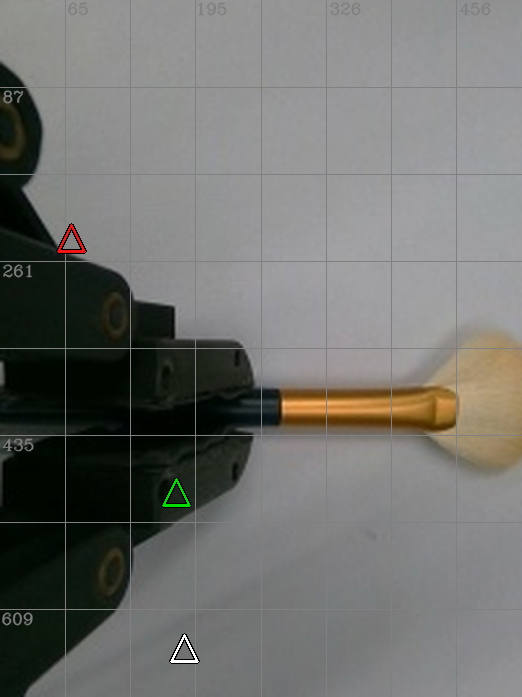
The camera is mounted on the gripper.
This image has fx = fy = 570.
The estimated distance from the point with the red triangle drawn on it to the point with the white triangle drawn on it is 8 cm.
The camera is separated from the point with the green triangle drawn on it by 7 cm.
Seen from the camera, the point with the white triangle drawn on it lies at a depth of 10 cm.
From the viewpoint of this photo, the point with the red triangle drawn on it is 11 cm away.
